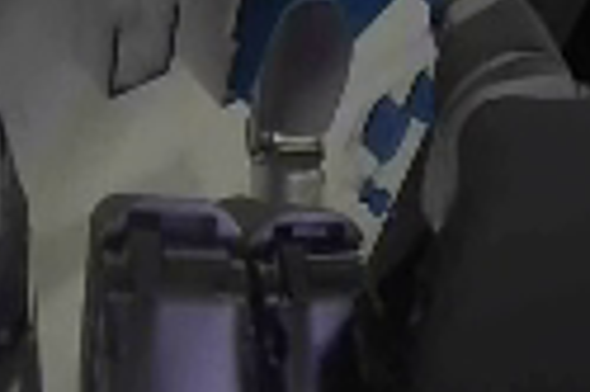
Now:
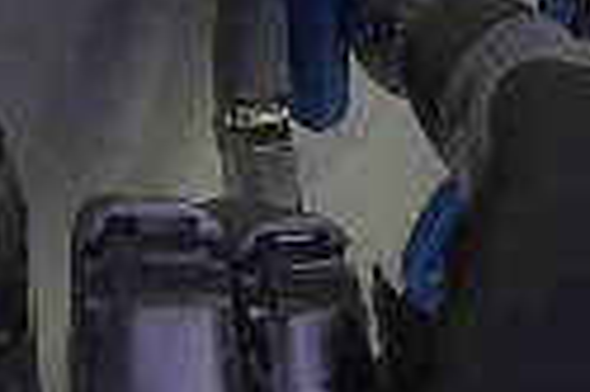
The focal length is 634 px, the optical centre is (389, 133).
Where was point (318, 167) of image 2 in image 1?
hidden
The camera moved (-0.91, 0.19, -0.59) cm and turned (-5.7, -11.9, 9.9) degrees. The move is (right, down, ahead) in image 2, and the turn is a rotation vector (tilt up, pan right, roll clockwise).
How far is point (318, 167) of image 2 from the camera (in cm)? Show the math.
In image 1: hidden, so can't triangulate
Depth by eye ≈ 22.1 cm
